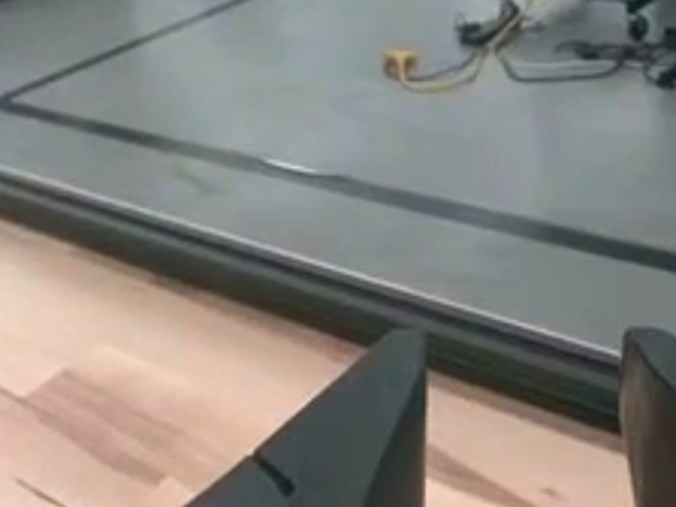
The z-distance from the camera to pixel (82,31) is 3.77 meters.
The range from the camera to pixel (255,19) is 3.71 meters.
Pixel (589,315) appears at a camera distance of 1.84 meters.
Pixel (209,306) sits 0.46 meters from the camera.
The distance from the camera to pixel (427,25) is 3.42 meters.
The estimated depth of pixel (25,484) from the camera is 0.38 meters.
The Euclidean distance from pixel (427,25) to pixel (82,31) measures 1.33 meters.
